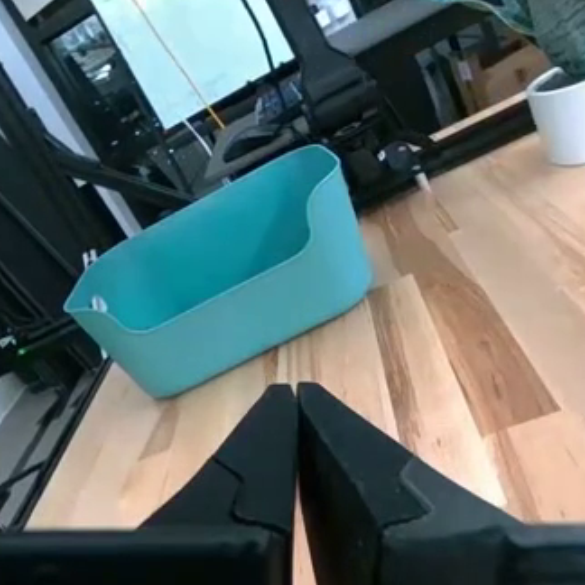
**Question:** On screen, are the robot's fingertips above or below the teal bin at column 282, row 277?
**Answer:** In the photo, the robot's fingertips are below the teal bin at column 282, row 277.

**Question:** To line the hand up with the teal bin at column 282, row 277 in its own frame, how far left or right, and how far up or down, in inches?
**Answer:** Move 0.8 inches to the right and 3.5 inches down.

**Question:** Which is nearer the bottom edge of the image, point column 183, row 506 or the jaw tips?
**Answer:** Point column 183, row 506 is closer to the bottom edge than the jaw tips.

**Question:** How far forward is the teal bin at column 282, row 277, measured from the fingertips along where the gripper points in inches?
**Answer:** That'd be 13.9 inches.

